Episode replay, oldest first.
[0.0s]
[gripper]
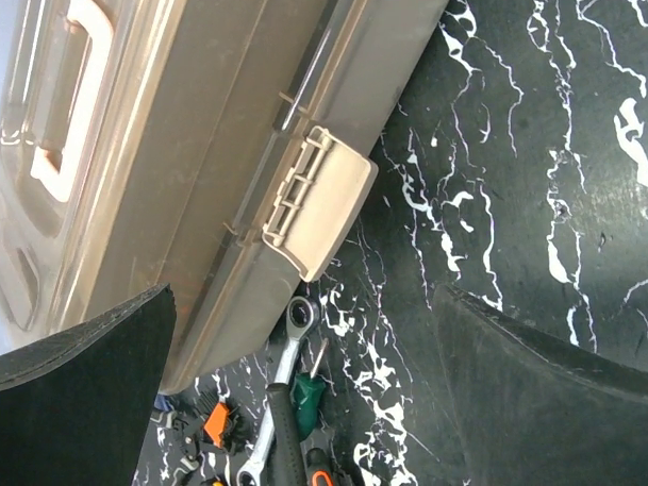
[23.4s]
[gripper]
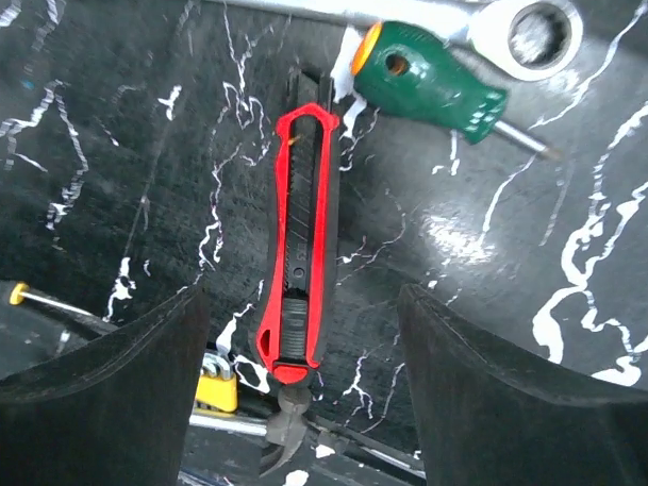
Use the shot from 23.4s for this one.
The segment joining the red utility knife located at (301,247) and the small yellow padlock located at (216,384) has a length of 10.1 centimetres.
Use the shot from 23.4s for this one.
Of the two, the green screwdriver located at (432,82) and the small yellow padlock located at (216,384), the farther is the small yellow padlock.
